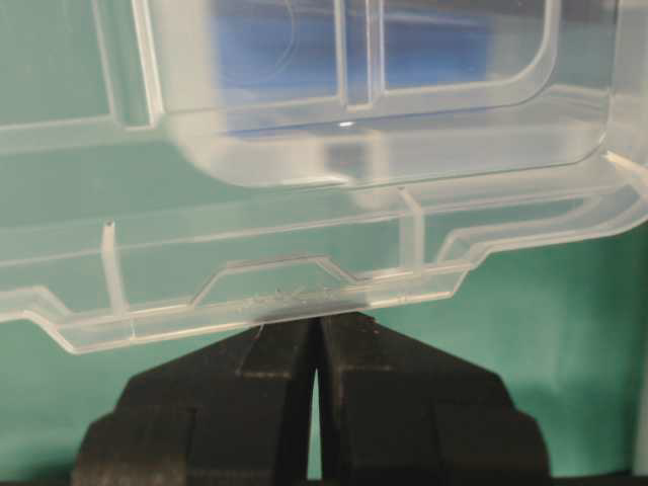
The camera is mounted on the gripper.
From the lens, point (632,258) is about 408mm away.
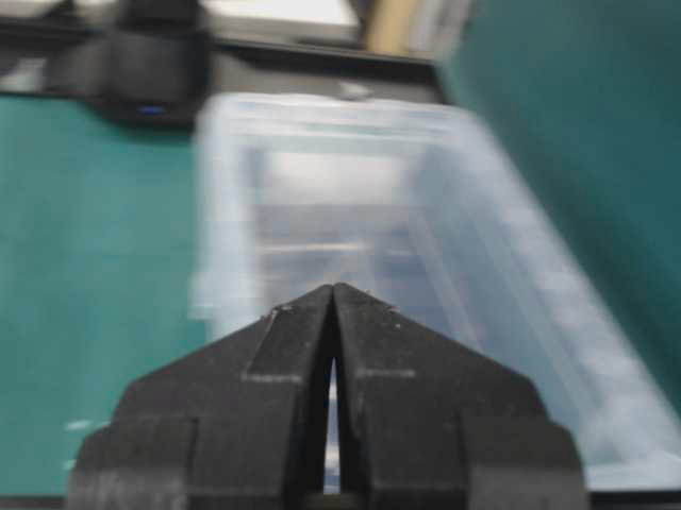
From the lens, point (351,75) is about 892mm away.
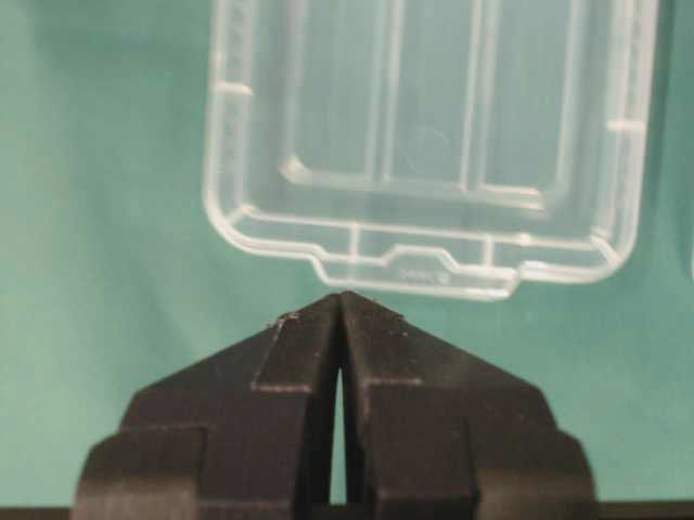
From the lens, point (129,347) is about 337mm away.
